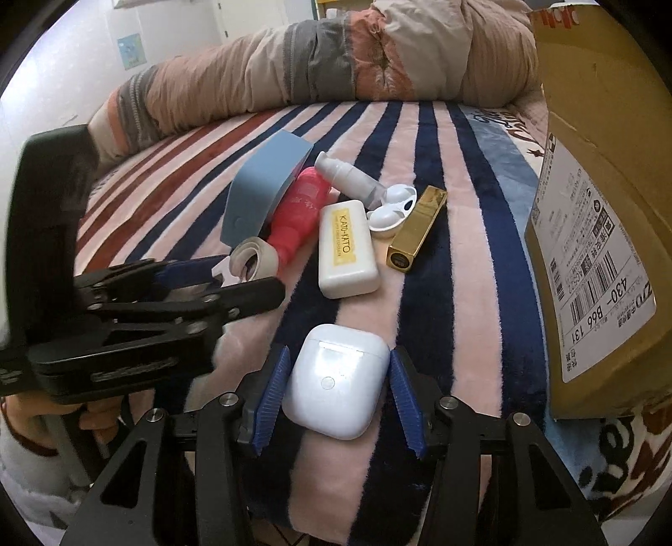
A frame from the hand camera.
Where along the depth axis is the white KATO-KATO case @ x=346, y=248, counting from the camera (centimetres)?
15.8 cm.
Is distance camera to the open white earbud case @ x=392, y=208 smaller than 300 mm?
Yes.
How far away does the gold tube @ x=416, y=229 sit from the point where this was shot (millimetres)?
164 mm.
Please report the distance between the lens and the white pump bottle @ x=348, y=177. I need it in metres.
0.194 m.
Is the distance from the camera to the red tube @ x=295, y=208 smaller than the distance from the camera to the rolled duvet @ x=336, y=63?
Yes.
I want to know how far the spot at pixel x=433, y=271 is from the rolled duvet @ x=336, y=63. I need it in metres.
0.519 m.
